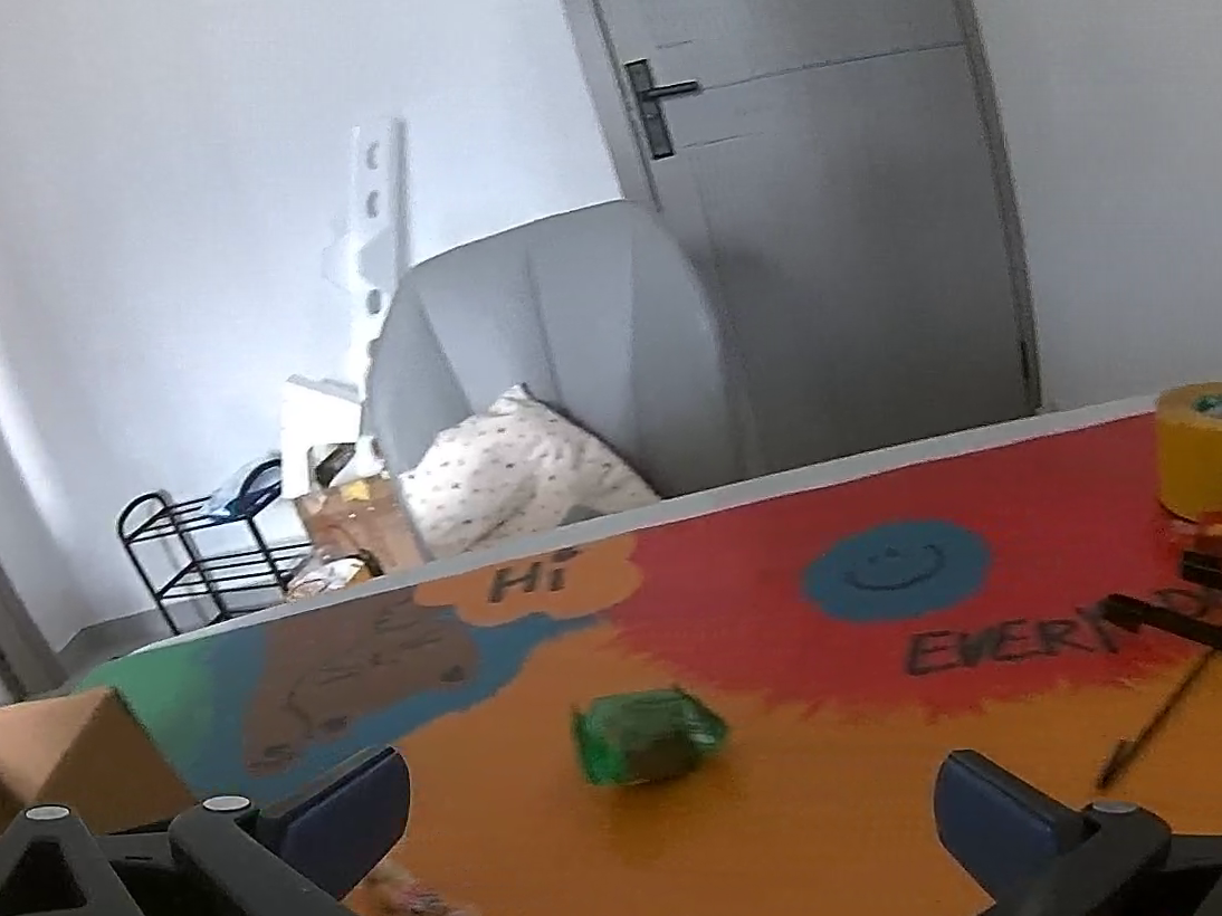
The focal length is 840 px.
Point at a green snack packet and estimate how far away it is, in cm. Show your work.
Position in the image: (650, 736)
Opposite edges: (576, 747), (726, 726)
Apparent size = sqrt((726 - 576)**2 + (747 - 726)**2) = 151 px
Real size ~ 5.8 cm
Depth = focal length * real size / apparent size = 840 * 5.8 / 151 = 32.3 cm
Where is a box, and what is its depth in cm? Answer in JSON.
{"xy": [79, 752], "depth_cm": 27.6}
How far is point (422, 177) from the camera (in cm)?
177.6
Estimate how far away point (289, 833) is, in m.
0.095
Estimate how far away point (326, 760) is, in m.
0.400
